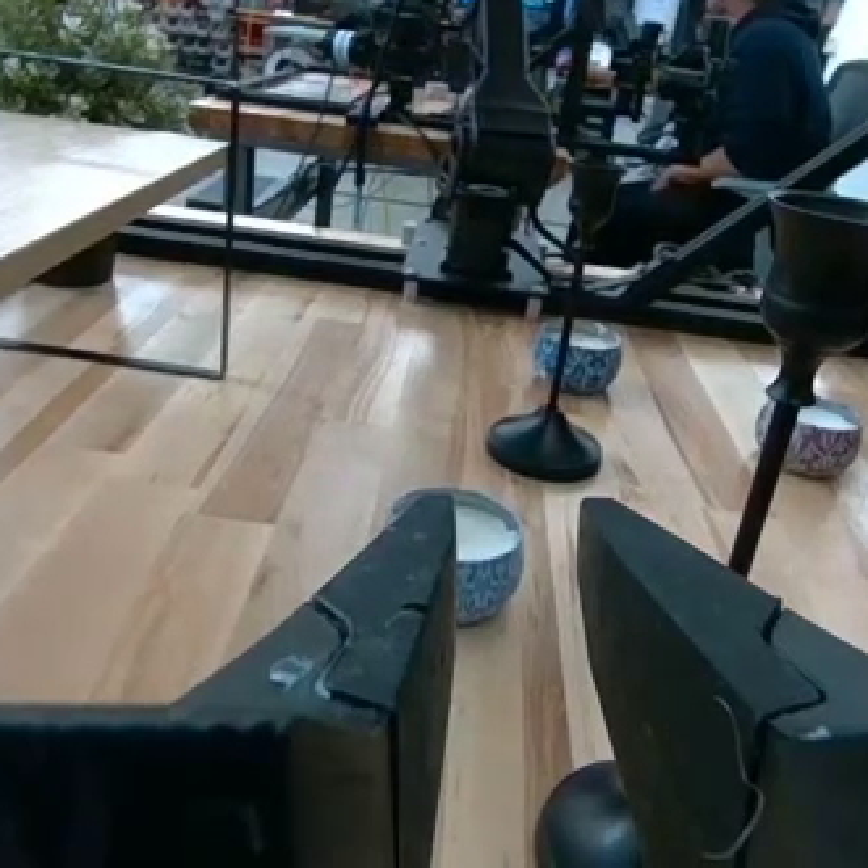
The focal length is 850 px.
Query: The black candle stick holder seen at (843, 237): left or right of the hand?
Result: right
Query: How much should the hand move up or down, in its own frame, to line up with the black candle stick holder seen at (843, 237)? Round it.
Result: 3 centimeters up
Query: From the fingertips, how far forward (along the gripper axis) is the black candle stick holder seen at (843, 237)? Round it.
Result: roughly 7 centimeters
